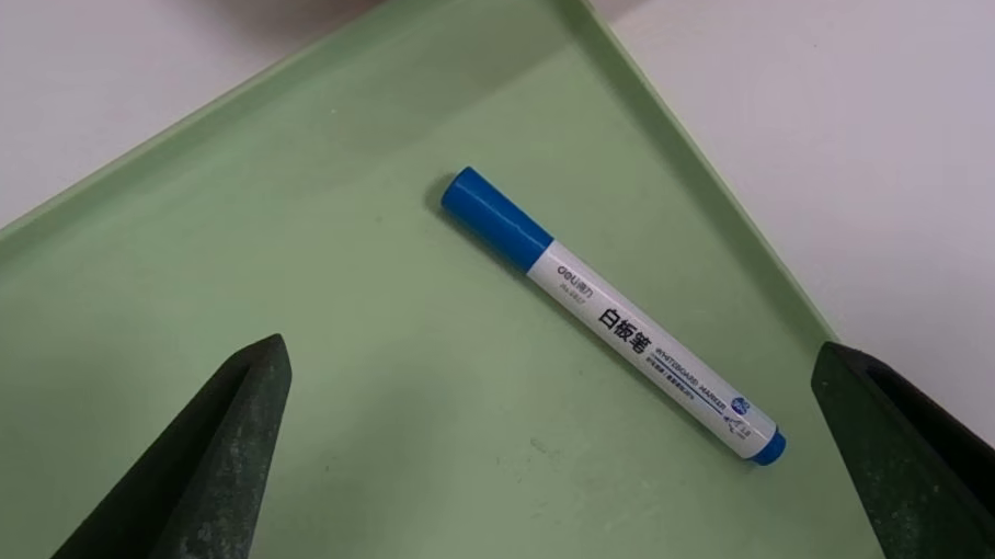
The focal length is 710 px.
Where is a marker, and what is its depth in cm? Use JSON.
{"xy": [741, 425], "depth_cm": 23.9}
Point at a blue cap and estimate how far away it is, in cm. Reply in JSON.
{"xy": [482, 209], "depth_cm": 23.4}
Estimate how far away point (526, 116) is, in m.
0.26
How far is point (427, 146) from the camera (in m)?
0.25
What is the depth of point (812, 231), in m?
0.27
